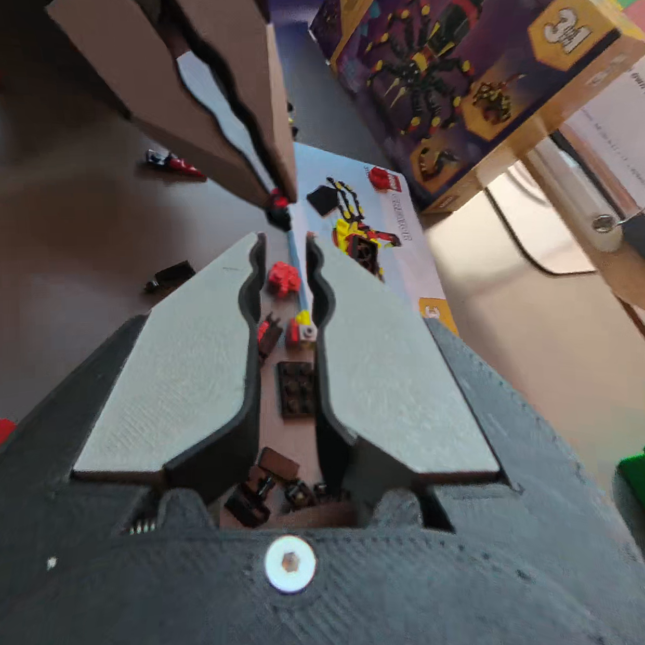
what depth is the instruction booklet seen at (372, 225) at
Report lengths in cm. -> From the lens, the instruction booklet seen at (372, 225) is about 26.5 cm away.
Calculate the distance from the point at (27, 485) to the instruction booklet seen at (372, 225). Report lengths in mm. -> The distance of the point at (27, 485) from the instruction booklet seen at (372, 225) is about 234 mm.
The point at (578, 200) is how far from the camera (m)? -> The point at (578, 200) lies at roughly 0.268 m from the camera.
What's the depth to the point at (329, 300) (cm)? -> The point at (329, 300) sits 10.2 cm from the camera.
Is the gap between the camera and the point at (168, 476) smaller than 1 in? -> no
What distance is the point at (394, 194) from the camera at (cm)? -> In camera coordinates, the point at (394, 194) has a depth of 28.7 cm.
